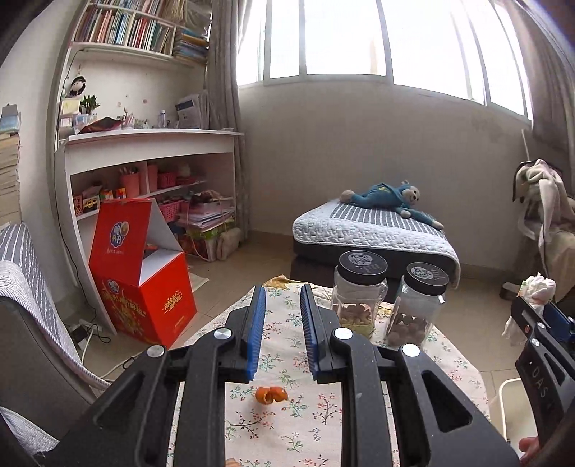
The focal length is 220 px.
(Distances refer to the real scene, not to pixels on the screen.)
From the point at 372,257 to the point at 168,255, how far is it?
654mm

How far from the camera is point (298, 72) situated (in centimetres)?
106.5

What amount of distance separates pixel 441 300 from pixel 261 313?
37.2 centimetres

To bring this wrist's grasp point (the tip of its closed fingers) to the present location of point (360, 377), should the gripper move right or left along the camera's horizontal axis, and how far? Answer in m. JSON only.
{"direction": "right", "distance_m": 0.024}

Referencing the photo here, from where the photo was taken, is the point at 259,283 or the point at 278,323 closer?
the point at 278,323

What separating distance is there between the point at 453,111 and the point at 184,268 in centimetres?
151.5

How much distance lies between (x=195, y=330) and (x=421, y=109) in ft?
4.927

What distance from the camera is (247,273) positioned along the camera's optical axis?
116.1cm

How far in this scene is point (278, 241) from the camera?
56.88 inches

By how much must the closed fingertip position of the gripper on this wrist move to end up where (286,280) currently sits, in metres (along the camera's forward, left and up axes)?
(0.482, -0.010, -0.085)

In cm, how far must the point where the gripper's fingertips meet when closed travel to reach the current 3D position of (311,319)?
4.2

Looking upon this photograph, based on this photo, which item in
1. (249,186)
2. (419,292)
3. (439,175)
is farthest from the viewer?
(249,186)

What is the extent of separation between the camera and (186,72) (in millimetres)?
1085

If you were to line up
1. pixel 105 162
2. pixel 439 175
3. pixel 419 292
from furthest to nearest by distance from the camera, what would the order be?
pixel 439 175, pixel 105 162, pixel 419 292

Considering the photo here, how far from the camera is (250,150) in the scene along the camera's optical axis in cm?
132.7

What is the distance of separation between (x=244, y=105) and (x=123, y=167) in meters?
0.838

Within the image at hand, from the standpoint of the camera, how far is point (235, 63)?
99.3 centimetres

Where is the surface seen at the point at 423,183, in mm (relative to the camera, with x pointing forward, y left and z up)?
(1005, -759, 294)

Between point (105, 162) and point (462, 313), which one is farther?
point (462, 313)

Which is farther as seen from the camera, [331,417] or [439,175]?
[439,175]

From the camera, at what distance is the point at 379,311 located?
47.1 cm

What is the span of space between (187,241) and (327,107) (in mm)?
1152

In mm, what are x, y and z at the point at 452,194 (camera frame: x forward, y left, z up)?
(946, -939, 239)

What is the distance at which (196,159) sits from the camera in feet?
4.342

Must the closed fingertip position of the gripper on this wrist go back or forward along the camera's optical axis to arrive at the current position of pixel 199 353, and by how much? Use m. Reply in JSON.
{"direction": "back", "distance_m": 0.065}

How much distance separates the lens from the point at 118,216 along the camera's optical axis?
0.579m

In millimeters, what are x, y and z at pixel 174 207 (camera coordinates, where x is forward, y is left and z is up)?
(1172, 631, 180)
